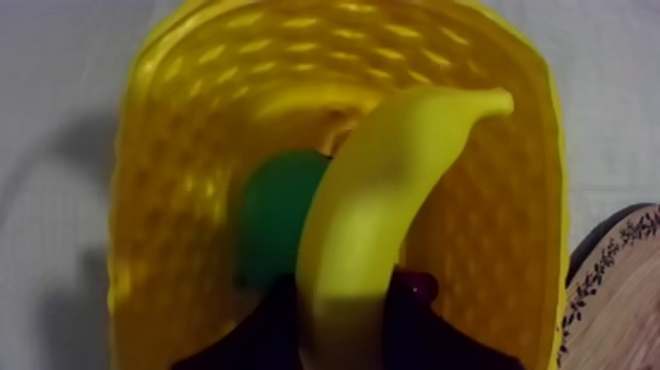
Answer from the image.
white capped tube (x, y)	White capped tube not found
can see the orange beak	No
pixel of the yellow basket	column 177, row 128
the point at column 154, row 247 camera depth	6.4 in
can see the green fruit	Yes
